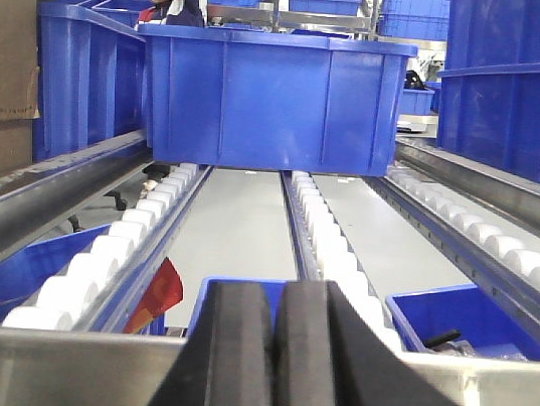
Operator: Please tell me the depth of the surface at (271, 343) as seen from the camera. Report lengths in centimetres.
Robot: Somewhere near 9.2 centimetres.
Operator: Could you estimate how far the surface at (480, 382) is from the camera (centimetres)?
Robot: I'd say 18.3 centimetres.
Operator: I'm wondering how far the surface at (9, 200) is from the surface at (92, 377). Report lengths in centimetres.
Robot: 25.3 centimetres or so.
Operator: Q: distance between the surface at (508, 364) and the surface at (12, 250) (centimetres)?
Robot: Straight line: 36.1 centimetres.
